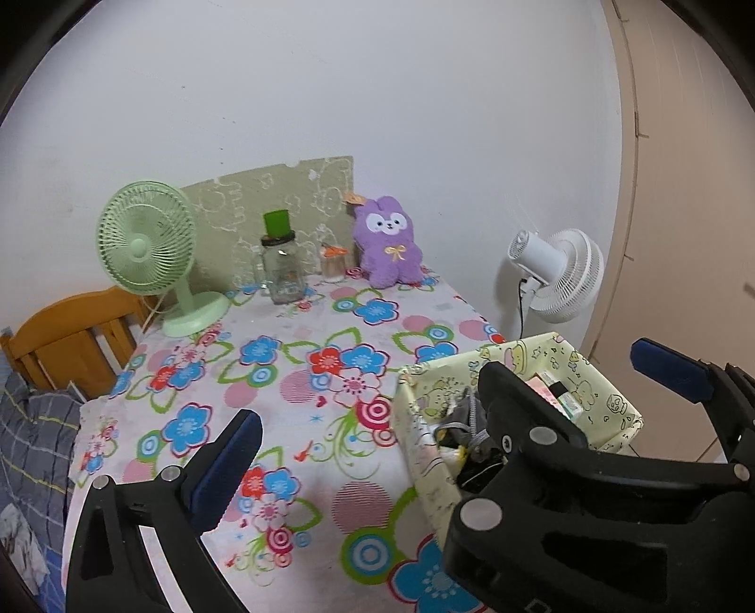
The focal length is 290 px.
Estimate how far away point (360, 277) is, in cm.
67.3
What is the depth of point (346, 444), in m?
0.30
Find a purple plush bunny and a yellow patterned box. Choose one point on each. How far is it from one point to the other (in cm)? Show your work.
Purple plush bunny: pixel (383, 230), depth: about 60.2 cm
Yellow patterned box: pixel (609, 422), depth: about 20.9 cm
Offset across the image: about 37.4 cm
Depth offset = 60.2 - 20.9 = 39.3 cm
Straight-line distance = sqrt(offset across the image^2 + depth offset^2) = sqrt(37.4^2 + 39.3^2) = 54.3 cm
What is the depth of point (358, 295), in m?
0.60
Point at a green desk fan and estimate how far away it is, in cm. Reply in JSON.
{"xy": [145, 228], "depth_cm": 34.1}
